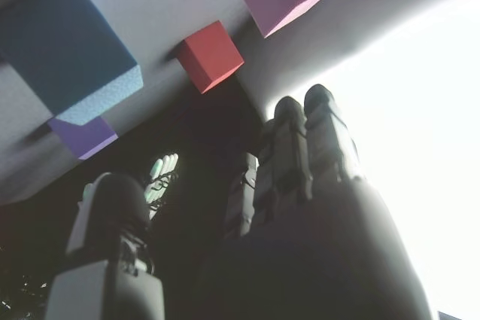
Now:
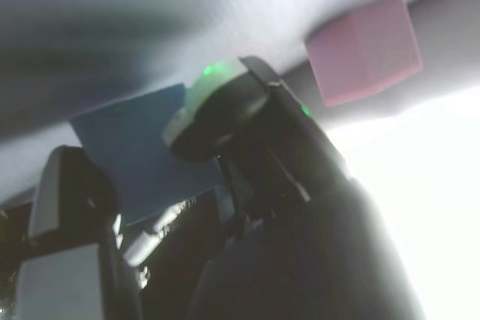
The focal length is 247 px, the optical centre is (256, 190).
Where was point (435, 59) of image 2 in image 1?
out of view
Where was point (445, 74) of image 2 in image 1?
out of view
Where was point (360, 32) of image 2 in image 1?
out of view
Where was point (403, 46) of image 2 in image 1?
out of view
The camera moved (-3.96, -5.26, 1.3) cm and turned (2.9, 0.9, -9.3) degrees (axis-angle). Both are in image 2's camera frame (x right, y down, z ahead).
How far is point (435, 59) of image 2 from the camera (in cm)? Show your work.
Same point in image 1: out of view, so can't triangulate
Depth ≈ 29.0 cm
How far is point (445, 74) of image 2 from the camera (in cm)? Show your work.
Same point in image 1: out of view, so can't triangulate
Depth ≈ 29.3 cm
